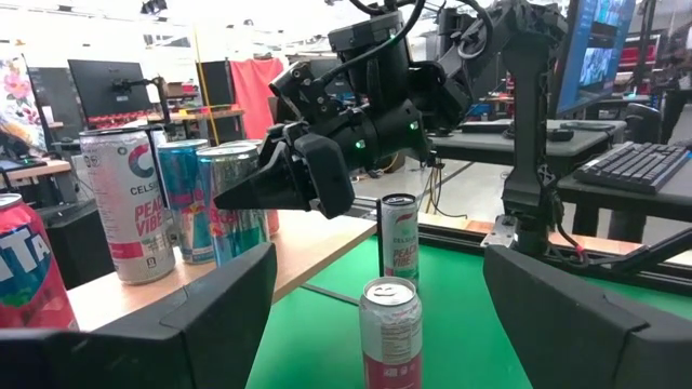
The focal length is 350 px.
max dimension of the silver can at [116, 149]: 15.5 cm
